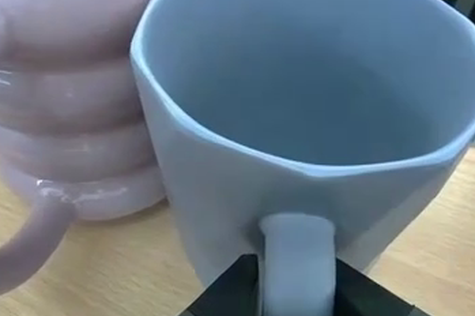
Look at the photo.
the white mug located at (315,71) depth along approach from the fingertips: 2 inches
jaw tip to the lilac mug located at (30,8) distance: 4 inches
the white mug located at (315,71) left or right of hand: Right
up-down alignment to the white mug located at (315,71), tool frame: 2 inches up
